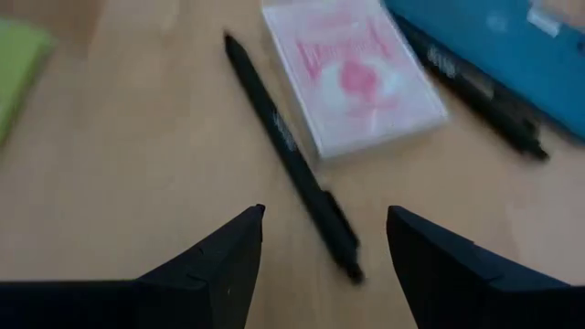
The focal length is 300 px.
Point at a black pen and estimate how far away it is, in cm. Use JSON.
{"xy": [292, 153], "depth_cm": 14.3}
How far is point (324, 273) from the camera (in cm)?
13.0
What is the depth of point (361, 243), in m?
0.136
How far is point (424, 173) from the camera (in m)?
0.151
